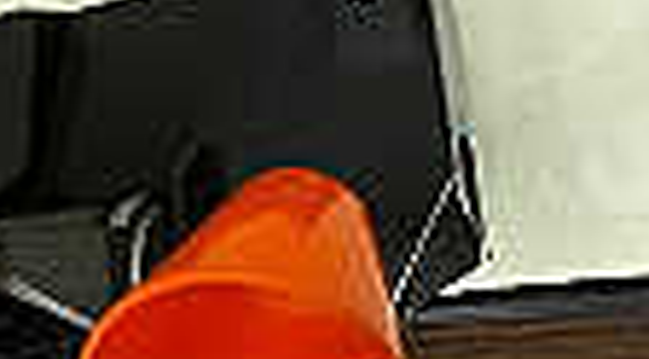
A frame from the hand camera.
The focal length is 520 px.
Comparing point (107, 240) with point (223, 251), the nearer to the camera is point (223, 251).
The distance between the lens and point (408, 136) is 43.0cm.
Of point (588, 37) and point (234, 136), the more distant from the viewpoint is point (588, 37).
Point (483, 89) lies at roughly 67.7cm from the camera.
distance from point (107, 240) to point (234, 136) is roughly 15.3cm
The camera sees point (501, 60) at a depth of 68.3cm.
